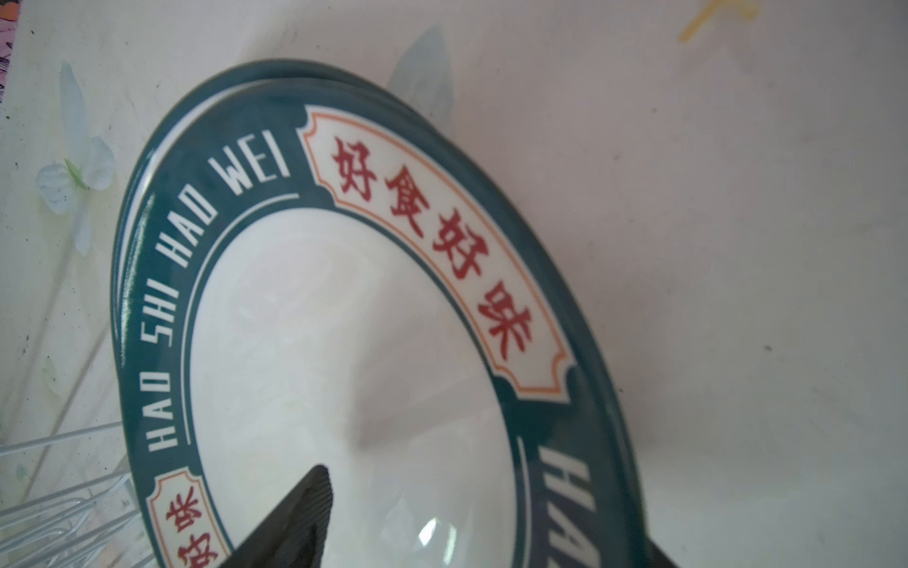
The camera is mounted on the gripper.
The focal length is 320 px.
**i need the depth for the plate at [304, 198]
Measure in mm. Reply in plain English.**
Roughly 99 mm.

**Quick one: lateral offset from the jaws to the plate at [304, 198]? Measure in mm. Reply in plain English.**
42 mm to the left to line up with the plate at [304, 198].

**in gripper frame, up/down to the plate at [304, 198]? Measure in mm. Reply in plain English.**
The plate at [304, 198] is 70 mm up.

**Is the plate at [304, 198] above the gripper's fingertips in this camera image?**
Yes.

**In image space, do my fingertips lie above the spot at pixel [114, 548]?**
Yes.

